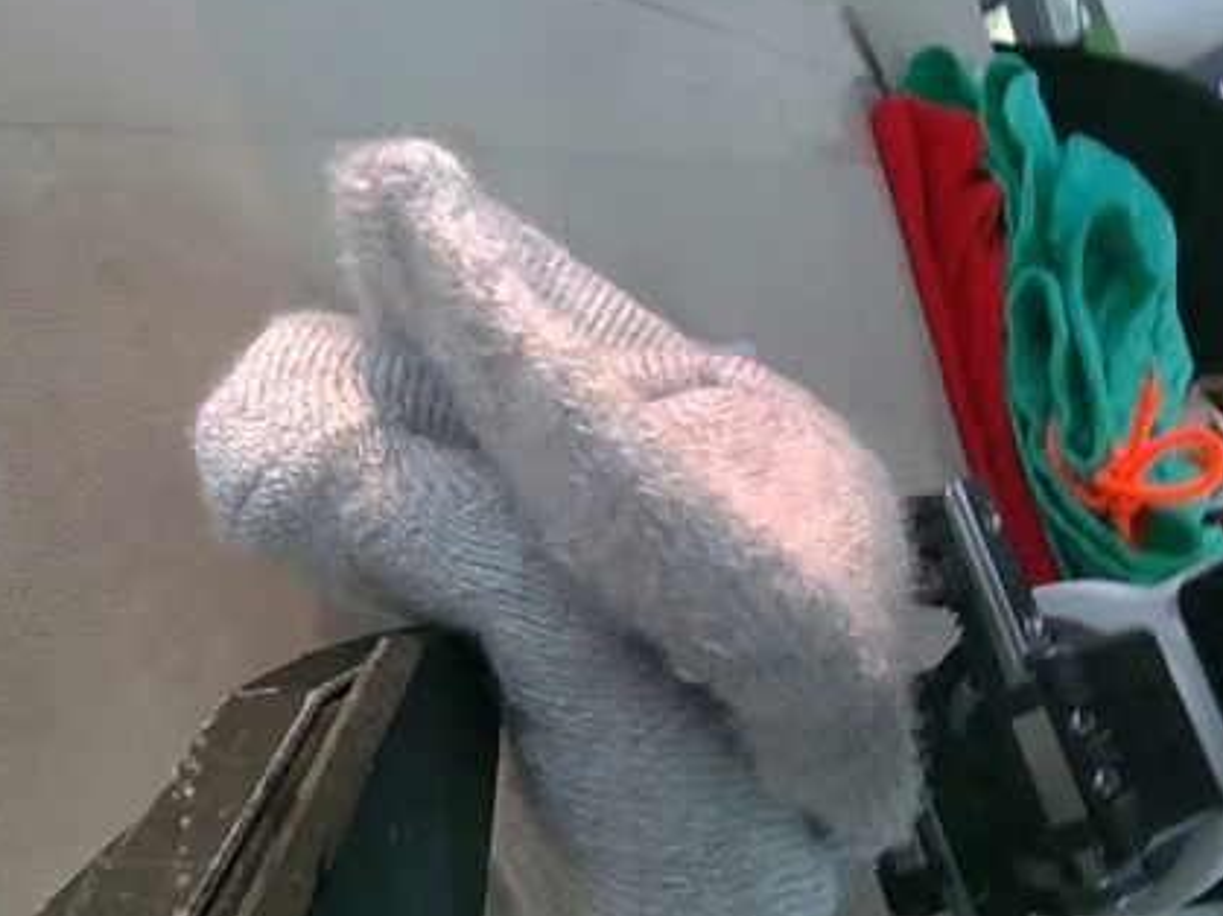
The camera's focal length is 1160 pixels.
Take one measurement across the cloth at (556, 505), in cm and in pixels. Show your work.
True size ≈ 7.1 cm
Opposite edges: (337, 209), (837, 884)
Size in the image = √((837 - 337)² + (884 - 209)²) = 840 px
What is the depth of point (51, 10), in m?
0.121
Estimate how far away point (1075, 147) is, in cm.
48.8
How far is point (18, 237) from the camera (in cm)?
11.0
